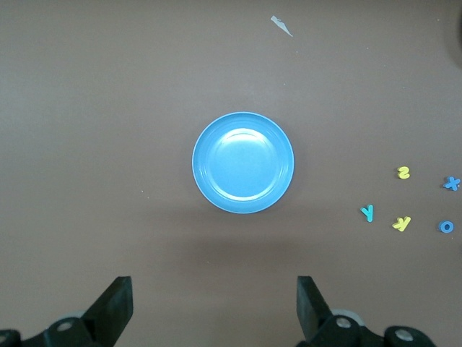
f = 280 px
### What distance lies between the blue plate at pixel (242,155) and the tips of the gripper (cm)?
41.0

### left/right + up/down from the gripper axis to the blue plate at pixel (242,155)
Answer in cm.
2.9 right, 7.0 up

